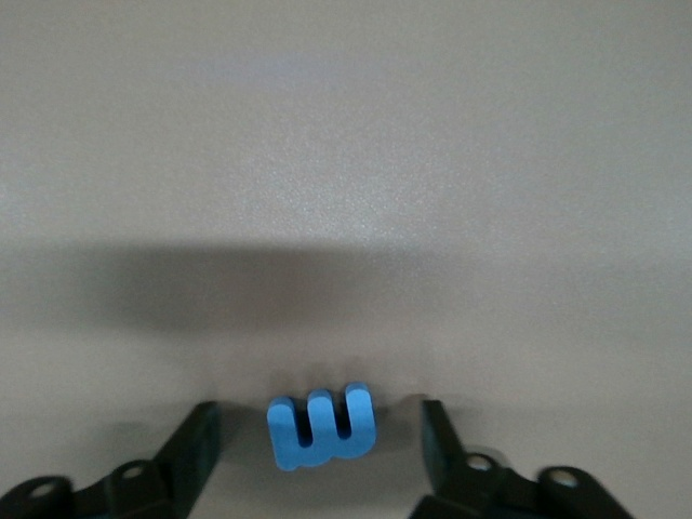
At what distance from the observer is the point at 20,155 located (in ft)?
0.45

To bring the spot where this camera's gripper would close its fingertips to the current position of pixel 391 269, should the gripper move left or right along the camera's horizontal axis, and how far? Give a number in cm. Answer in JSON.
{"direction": "right", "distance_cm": 2.6}

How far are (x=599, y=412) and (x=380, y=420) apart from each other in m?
0.09

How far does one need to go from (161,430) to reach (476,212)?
0.451 ft

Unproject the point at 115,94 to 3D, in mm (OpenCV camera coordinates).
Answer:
(-78, -56, 139)

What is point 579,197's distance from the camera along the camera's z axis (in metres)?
0.15

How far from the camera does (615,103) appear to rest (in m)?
0.15

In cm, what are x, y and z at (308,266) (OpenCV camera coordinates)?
(-1.4, 0.2, 14.8)

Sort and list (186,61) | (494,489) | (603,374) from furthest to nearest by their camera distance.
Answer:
(603,374)
(186,61)
(494,489)

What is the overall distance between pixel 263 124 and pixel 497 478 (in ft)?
0.42

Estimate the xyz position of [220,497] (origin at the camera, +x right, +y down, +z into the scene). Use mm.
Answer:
(-47, 87, 152)

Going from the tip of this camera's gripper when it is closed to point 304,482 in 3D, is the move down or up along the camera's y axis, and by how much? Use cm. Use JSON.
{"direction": "down", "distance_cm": 2.3}

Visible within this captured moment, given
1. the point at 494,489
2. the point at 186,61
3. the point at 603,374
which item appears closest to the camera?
the point at 494,489

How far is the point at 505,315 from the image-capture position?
0.510 feet

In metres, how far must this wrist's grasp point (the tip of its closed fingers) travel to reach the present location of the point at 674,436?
0.14

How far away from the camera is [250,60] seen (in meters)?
0.14

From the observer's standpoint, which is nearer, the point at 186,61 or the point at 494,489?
the point at 494,489

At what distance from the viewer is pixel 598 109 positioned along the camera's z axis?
15.3cm

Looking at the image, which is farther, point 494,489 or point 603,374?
point 603,374

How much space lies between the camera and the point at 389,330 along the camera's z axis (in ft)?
0.50

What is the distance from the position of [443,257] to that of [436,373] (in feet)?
0.14

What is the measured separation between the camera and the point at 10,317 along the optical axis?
0.462 feet

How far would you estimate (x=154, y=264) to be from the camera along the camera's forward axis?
14.4cm

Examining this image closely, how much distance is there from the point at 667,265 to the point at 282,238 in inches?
5.78

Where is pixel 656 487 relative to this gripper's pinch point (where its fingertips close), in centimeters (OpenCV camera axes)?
(13.4, 3.0, 0.2)

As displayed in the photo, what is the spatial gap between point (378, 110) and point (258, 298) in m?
0.08
